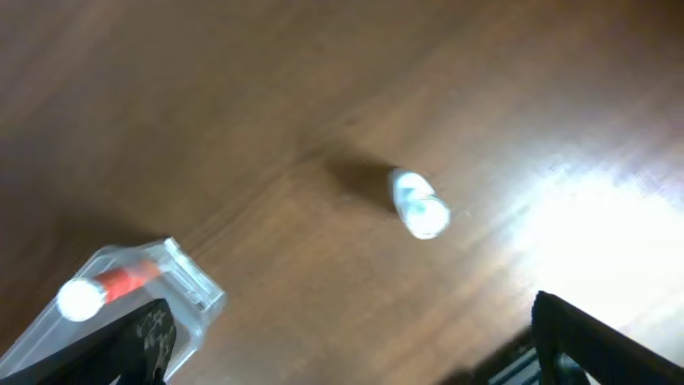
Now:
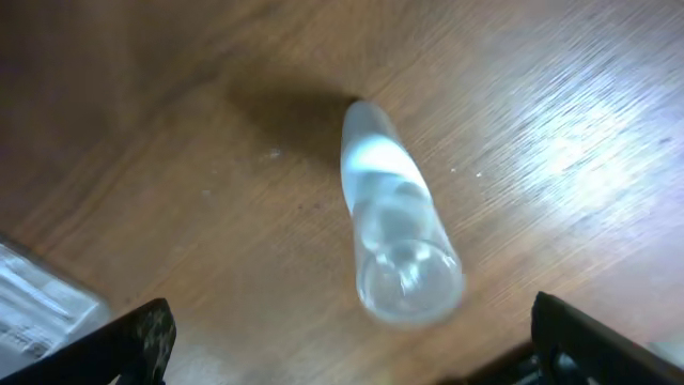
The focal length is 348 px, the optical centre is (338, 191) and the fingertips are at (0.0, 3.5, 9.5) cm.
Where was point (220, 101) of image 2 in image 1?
[320, 167]
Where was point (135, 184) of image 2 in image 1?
[264, 212]
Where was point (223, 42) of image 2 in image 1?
[327, 137]
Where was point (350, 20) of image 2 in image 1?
[396, 128]
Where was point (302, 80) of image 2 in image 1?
[369, 157]
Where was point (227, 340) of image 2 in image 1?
[298, 334]
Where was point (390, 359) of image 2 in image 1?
[416, 350]
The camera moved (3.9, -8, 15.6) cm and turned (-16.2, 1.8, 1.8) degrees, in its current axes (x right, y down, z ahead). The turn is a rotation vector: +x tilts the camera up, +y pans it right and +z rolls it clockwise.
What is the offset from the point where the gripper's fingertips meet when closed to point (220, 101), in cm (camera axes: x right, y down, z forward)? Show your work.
Same point in image 1: (320, 167)
Lens distortion: small
Without the rotation = (320, 167) rotated by (16.2, -1.8, -1.8) degrees = (305, 64)
Shift in x = 305 − 220 = 85 px
Pixels from centre = 305 − 338 = -33 px
Depth = (focal length × move right − pixels from centre × move ahead) / shift = (348 × 3.9 − (-33) × 15.6) / 85 = (1357.2 − (-514.8)) / 85 = 1872 / 85 = 22.0 cm
Right of the camera = (x − centre x) × depth / focal length = (220 − 338) × 22.0 / 348 = -7.5 cm
Down from the camera = (y − centre y) × depth / focal length = (101 − 191) × 22.0 / 348 = -5.7 cm
Offset = (right, down, depth) − fingertips = (-7.5, -5.7, 22.0) − (0.0, 3.5, 9.5) = (-7.5, -9.2, 12.5) cm
Would closing now pinch that exact spot? no
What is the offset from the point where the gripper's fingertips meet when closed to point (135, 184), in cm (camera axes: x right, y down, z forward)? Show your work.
Same point in image 1: (264, 212)
Lens distortion: small
Without the rotation = (264, 212) rotated by (16.2, -1.8, -1.8) degrees = (250, 115)
Shift in x = 250 − 135 = 115 px
Pixels from centre = 250 − 338 = -88 px
Depth = (focal length × move right − pixels from centre × move ahead) / shift = (348 × 3.9 − (-88) × 15.6) / 115 = (1357.2 − (-1372.8)) / 115 = 2730 / 115 = 23.7 cm
Right of the camera ≈ -14.0 cm
Down from the camera ≈ -0.5 cm
Offset = (right, down, depth) − fingertips = (-14.0, -0.5, 23.7) − (0.0, 3.5, 9.5) = (-14.0, -4.0, 14.2) cm
Would closing now pinch that exact spot? no
